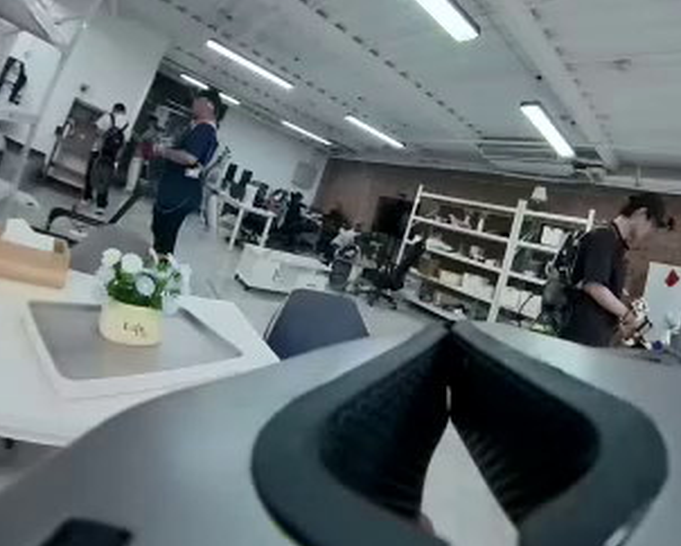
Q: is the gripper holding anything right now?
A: nothing visible between the fingers
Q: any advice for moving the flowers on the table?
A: Grip the pot gently around its sides and keep it upright, so the blooms don't get crushed.
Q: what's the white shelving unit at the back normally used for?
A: storing items
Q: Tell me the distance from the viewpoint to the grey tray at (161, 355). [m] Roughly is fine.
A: 0.7 m.
